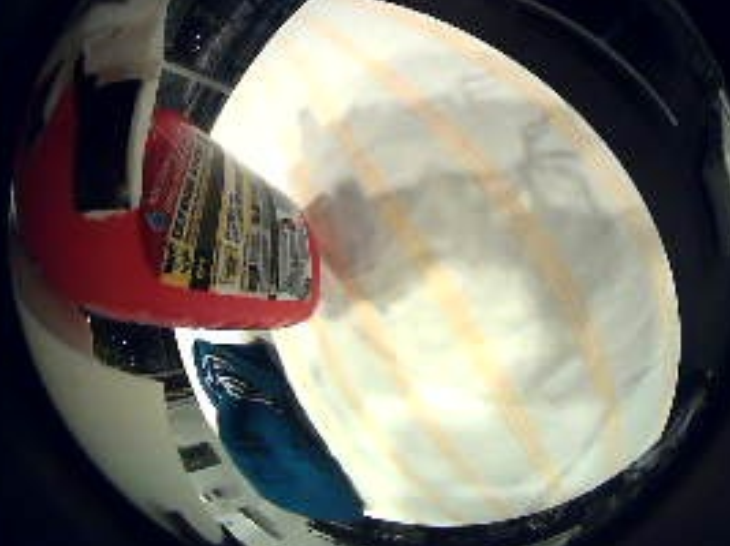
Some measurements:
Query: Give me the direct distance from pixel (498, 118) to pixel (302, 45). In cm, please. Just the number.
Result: 33.5
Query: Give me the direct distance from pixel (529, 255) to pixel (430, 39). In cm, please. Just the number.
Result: 19.8
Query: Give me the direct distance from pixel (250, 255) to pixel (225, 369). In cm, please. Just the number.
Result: 15.7
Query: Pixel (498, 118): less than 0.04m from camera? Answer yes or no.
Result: No.
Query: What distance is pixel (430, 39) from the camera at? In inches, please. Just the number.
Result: 3.9
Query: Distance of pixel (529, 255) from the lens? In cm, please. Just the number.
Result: 9.9
